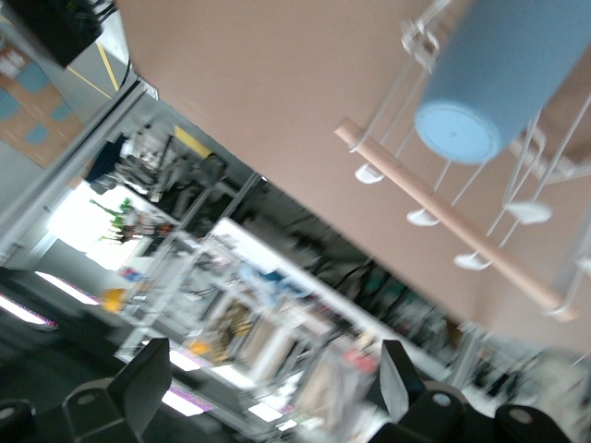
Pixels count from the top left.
**Gripper-frame vertical error to the light-blue cup located at (499, 83)? [centimeters] Number only. Use signs: + is up.**
13.4

**Left or right: which way must the jaws travel to line up with the light-blue cup located at (499, 83)?**
right

**Robot, how far forward along the gripper's axis is the light-blue cup located at (499, 83) from your fingertips? [centimeters] Number only.**
3.4

